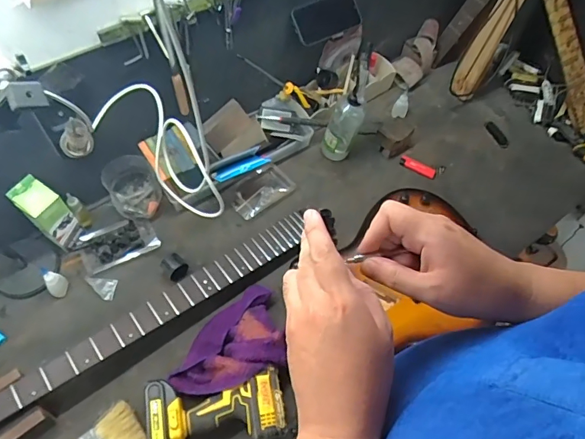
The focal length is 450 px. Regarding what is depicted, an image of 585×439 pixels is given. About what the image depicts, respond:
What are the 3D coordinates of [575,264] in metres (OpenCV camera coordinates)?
(0.866, 0.137, 1.373)

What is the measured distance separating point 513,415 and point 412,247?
6.83 inches

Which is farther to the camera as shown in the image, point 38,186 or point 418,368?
point 38,186

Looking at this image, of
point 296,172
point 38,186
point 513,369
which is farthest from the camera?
point 296,172

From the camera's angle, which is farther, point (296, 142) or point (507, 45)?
point (507, 45)

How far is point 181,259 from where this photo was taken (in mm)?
852

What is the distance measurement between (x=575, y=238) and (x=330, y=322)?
1.24 metres

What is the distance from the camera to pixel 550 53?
1.17 meters

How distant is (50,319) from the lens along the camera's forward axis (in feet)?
2.61

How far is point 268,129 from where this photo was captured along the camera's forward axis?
1.01 m

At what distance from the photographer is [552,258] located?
1.36m

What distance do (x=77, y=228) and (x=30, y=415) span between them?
332mm

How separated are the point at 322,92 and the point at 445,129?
319mm

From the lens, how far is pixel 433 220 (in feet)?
1.27

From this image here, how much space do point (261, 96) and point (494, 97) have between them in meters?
0.61

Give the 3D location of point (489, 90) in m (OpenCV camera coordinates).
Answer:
(0.515, -0.338, 1.173)

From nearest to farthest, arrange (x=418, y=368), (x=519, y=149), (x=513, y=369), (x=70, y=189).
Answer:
(x=513, y=369), (x=418, y=368), (x=70, y=189), (x=519, y=149)

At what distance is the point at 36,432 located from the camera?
703 mm

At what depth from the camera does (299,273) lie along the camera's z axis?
1.295 ft

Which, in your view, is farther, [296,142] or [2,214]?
[296,142]

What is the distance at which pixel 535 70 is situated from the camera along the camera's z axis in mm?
1180

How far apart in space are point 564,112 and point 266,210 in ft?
2.57

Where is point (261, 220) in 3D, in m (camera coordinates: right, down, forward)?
(-0.064, 0.002, 0.915)
